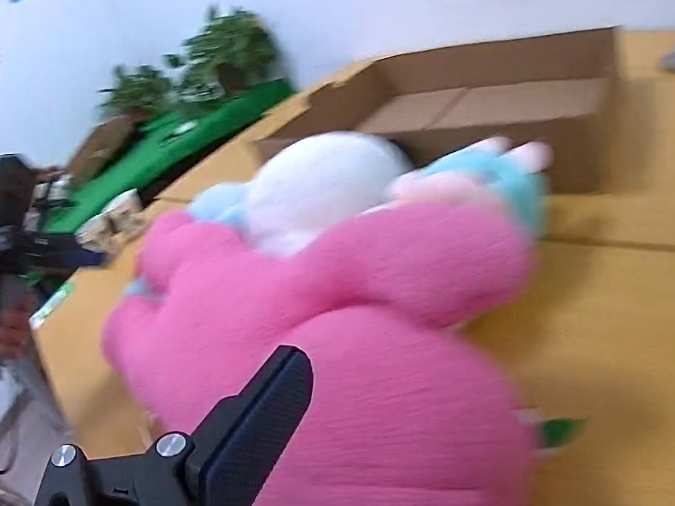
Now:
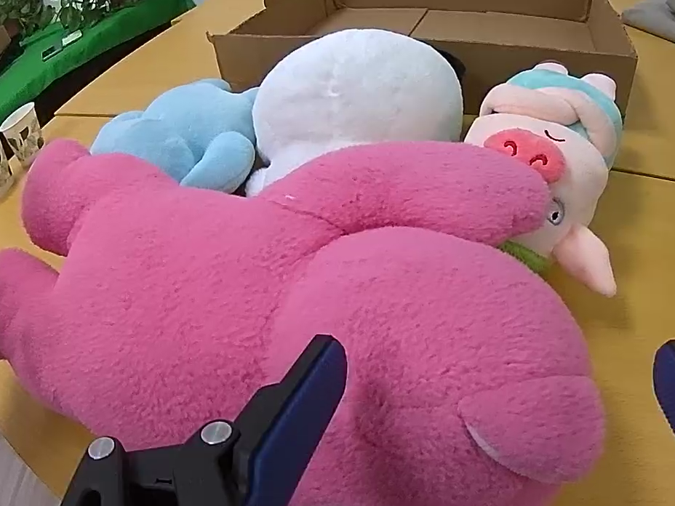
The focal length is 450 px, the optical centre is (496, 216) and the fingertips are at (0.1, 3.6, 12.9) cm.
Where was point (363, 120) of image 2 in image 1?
[306, 216]
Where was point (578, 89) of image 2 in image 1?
[478, 167]
